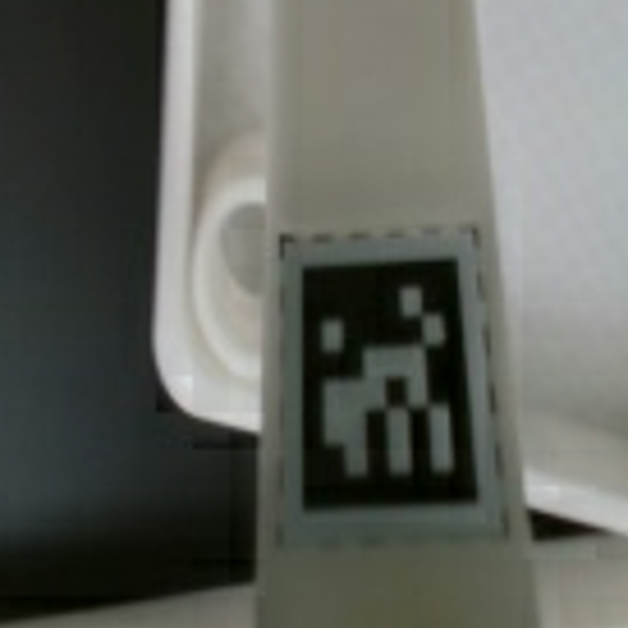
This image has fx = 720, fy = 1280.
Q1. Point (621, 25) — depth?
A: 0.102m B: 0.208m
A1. B

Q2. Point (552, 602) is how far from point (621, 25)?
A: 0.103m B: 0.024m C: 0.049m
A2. A

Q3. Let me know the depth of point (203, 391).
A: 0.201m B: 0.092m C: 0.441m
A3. A

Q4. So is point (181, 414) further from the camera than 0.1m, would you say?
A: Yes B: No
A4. A

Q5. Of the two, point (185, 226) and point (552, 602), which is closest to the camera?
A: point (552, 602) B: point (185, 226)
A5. B

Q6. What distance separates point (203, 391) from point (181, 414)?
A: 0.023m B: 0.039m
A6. B

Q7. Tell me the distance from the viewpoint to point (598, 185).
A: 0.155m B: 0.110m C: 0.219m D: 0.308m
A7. C

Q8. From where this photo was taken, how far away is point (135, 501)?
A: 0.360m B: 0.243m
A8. B

